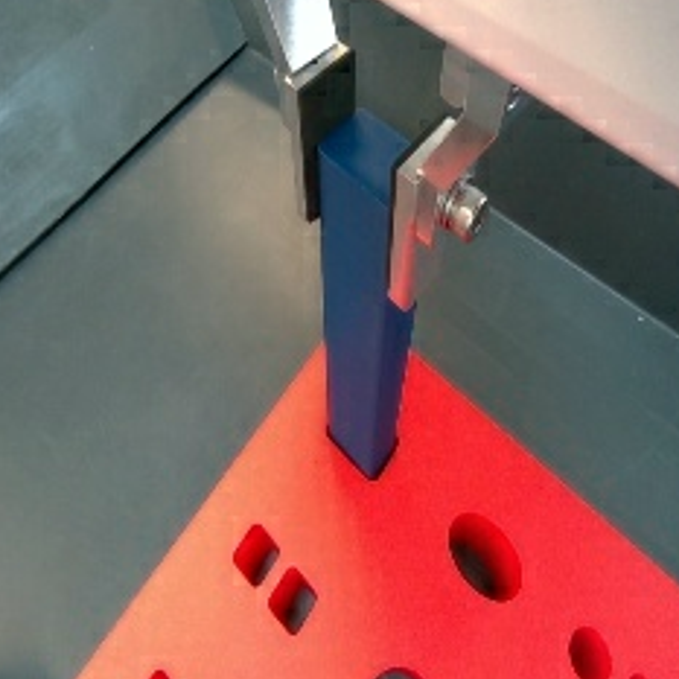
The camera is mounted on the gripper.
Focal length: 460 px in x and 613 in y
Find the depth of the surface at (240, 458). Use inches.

Depth: 9.6 inches.

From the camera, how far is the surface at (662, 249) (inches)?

11.5 inches, roughly.

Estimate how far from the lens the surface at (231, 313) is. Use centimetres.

I'd estimate 33.7 centimetres.

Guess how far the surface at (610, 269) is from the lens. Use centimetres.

The camera is 32.4 centimetres from the surface at (610, 269).

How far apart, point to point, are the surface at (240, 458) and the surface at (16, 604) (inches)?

Around 6.1 inches, point to point.

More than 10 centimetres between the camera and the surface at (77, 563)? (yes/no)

yes

